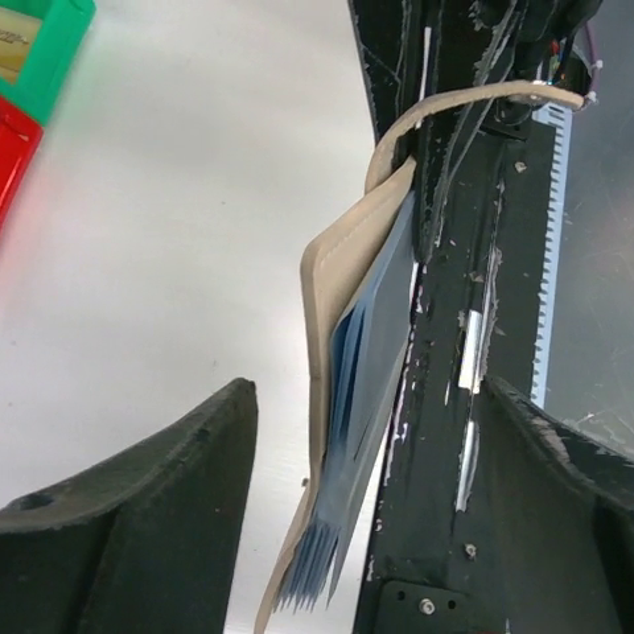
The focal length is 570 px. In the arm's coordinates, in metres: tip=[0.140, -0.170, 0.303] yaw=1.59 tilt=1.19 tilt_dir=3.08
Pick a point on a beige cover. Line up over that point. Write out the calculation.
Beige cover: at (338, 254)
Where the gripper would land: (366, 390)
Gap right in the picture ≈ -0.013 m
Gap up in the picture ≈ 0.023 m
Picture right, in the arm's axes = (cos(yaw), sin(yaw)) = (cos(1.59), sin(1.59)) = (-0.019, 1.000)
Picture up, in the arm's axes = (-sin(yaw), cos(yaw)) = (-1.000, -0.019)
Move = gap right · picture right + gap up · picture up = -0.013 · (-0.019, 1.000) + 0.023 · (-1.000, -0.019) = (-0.023, -0.013) m
Target = tip + move = (0.140, -0.170) + (-0.023, -0.013) = (0.117, -0.183) m
Distance to move = √((-0.023)² + (-0.013)²) = 0.026 m
Already lined up (within 0.02 m)? 0.026 ≥ 0.02, so no
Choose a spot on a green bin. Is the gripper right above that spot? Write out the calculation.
Green bin: at (58, 36)
Where the gripper would land: (366, 390)
Gap right in the picture ≈ -0.188 m
Gap up in the picture ≈ 0.309 m
Picture right, in the arm's axes = (cos(yaw), sin(yaw)) = (cos(1.59), sin(1.59)) = (-0.019, 1.000)
Picture up, in the arm's axes = (-sin(yaw), cos(yaw)) = (-1.000, -0.019)
Move = gap right · picture right + gap up · picture up = -0.188 · (-0.019, 1.000) + 0.309 · (-1.000, -0.019) = (-0.305, -0.194) m
Target = tip + move = (0.140, -0.170) + (-0.305, -0.194) = (-0.165, -0.364) m
Distance to move = √((-0.305)² + (-0.194)²) = 0.361 m
Lined up (within 0.02 m)? 0.361 ≥ 0.02, so no
